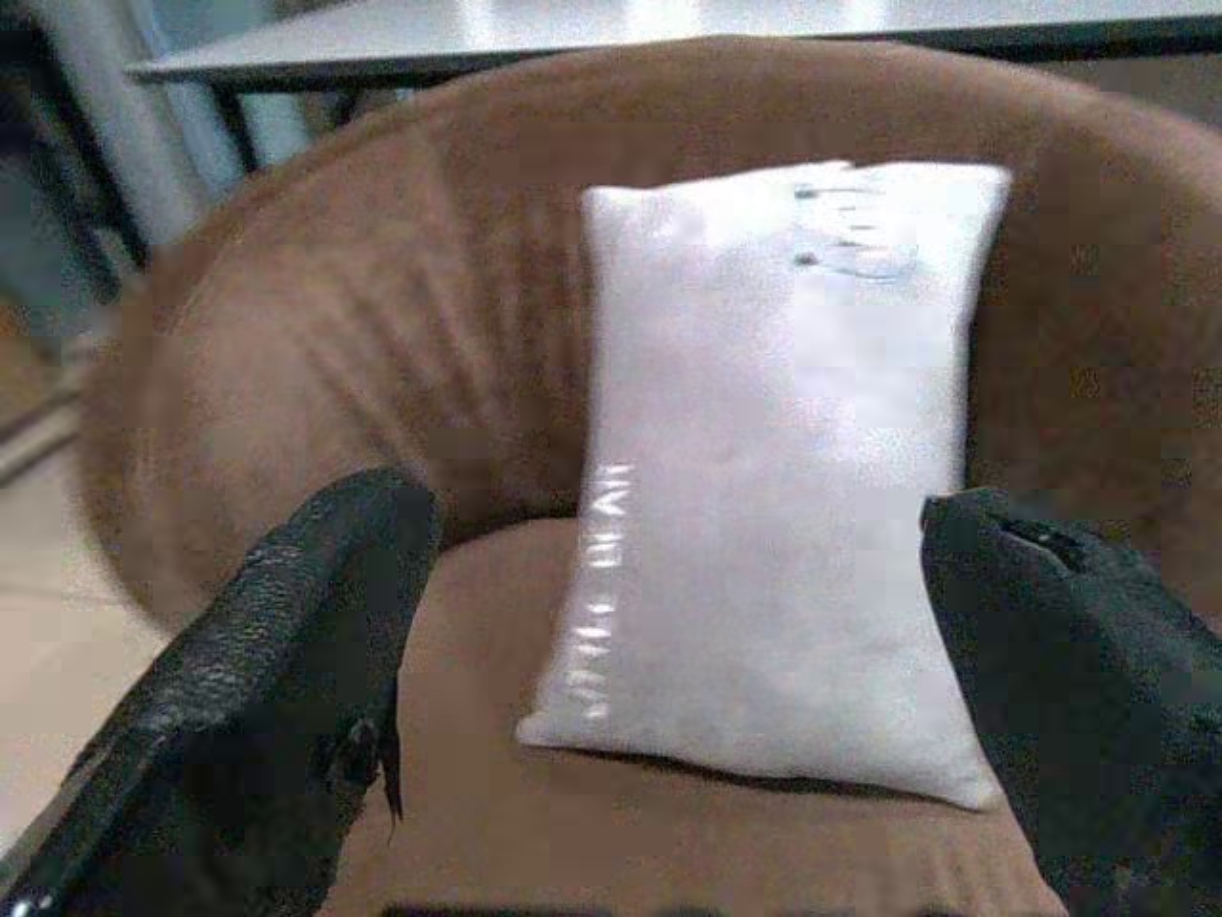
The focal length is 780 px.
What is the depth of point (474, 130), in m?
0.61
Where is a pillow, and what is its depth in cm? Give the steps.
Position in the image: (781, 461)
Edges: (754, 777), (834, 165)
Apparent size = sqrt((834 - 754)**2 + (777 - 165)**2) = 617 px
Physical size ~ 38.0 cm
Distance = focal length * physical size / apparent size = 780 * 38.0 / 617 = 48.0 cm
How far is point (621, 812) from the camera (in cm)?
45.8
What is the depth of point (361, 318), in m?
0.59
